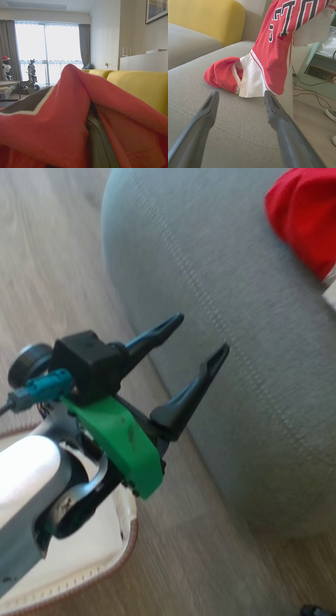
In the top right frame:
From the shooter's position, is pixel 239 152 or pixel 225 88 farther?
pixel 225 88

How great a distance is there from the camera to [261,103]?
386 mm

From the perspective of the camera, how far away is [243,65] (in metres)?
0.364

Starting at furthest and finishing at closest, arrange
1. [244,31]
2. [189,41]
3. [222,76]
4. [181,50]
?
[244,31] > [189,41] > [181,50] > [222,76]

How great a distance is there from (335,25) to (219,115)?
4.382ft

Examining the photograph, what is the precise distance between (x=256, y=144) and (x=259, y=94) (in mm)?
134

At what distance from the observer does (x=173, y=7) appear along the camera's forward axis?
104.0cm

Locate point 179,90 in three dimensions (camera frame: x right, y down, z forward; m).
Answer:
(-0.235, 0.022, 0.355)

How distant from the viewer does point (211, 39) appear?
0.920m

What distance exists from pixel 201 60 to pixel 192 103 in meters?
0.267

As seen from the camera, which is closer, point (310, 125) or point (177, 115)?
point (177, 115)

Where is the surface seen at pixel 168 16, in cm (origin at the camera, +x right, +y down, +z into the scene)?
(-87.6, -70.7, 109.3)

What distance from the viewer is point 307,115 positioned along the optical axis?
994mm

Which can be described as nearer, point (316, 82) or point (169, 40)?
point (169, 40)

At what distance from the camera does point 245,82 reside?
0.362m

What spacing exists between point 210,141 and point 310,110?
39.05 inches

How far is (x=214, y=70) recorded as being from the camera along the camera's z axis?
13.66 inches

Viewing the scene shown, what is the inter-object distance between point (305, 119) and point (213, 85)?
84.1 centimetres

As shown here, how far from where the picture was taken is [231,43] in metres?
1.090

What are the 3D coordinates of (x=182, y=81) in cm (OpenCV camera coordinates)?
(-24.3, -0.8, 38.3)

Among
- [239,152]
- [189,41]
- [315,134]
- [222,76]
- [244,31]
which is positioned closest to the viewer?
[239,152]

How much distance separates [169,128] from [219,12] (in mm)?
977

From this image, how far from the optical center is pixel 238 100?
0.369 metres
